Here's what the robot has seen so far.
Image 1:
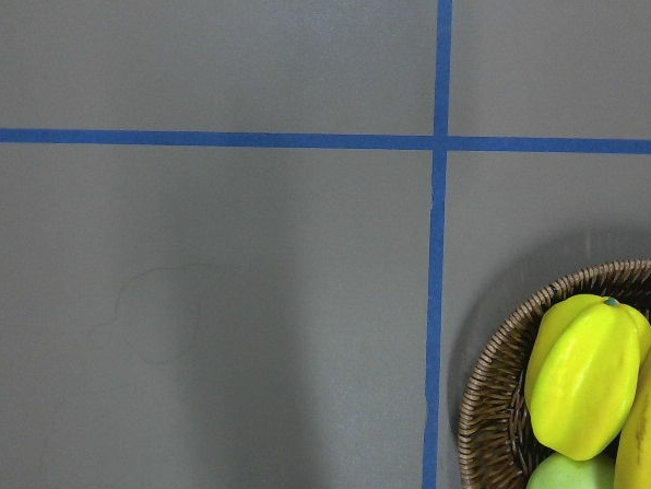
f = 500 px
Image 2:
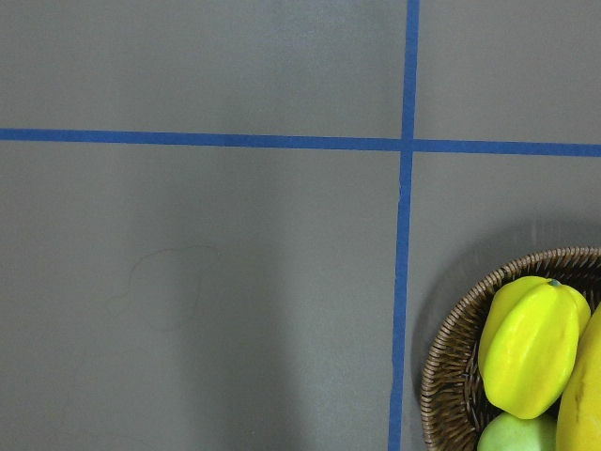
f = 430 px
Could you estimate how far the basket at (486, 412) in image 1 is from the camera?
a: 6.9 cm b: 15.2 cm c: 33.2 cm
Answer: c
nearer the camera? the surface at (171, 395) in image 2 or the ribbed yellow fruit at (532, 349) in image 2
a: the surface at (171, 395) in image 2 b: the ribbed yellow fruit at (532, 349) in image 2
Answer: b
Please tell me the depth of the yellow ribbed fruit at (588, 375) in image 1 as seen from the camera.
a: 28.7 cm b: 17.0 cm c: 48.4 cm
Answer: a
